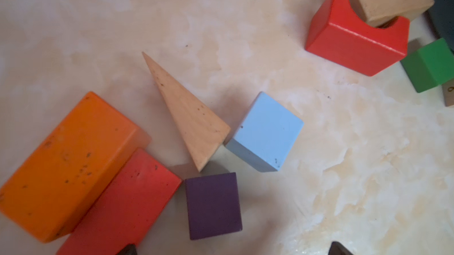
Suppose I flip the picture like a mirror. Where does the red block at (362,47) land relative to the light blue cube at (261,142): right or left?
Left
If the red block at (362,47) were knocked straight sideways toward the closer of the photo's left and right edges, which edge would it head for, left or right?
Right
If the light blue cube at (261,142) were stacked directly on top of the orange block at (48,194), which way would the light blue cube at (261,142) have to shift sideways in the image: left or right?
Left
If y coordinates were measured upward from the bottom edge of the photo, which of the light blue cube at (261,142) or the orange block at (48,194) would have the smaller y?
The orange block
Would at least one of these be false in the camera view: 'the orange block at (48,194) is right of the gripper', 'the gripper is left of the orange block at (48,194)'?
Yes
